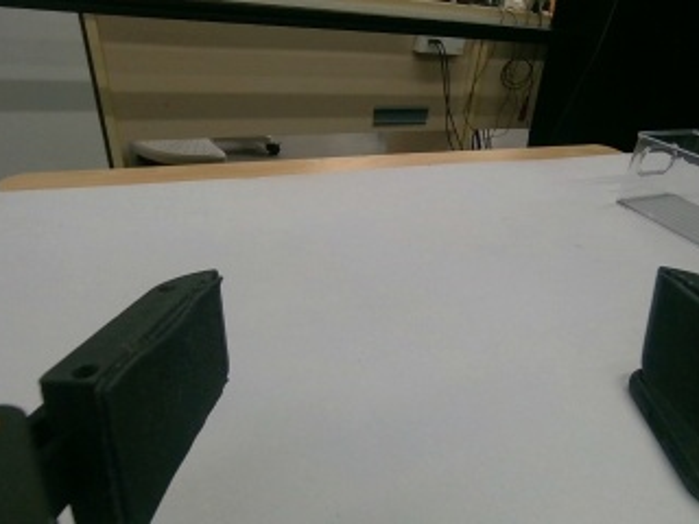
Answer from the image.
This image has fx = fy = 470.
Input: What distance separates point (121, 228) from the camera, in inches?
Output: 13.8 in
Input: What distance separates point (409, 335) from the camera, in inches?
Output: 10.6 in
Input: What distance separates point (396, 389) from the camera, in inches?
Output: 9.2 in
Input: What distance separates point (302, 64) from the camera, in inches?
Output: 56.7 in
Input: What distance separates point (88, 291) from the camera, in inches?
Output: 11.2 in
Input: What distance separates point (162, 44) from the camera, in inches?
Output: 50.8 in
